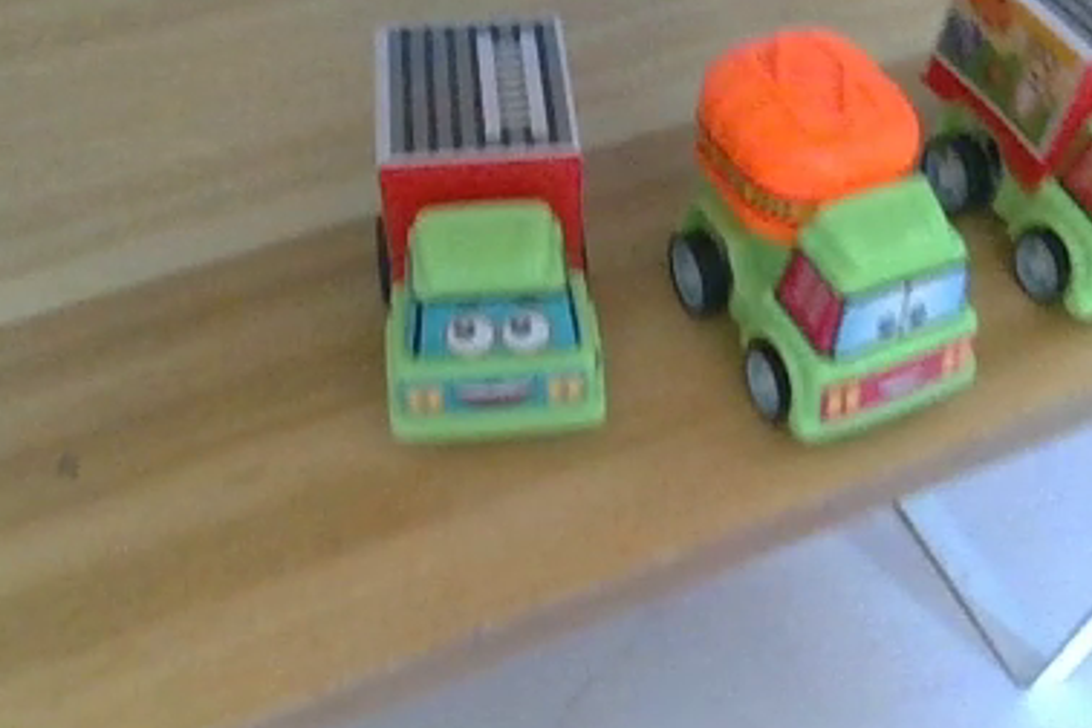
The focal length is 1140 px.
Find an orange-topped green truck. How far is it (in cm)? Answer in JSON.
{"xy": [813, 235], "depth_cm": 14.7}
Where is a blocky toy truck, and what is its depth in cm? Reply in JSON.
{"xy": [1090, 128], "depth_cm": 16.2}
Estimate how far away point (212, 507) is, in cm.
15.6
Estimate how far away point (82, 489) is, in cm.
15.8
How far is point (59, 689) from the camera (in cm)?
14.1
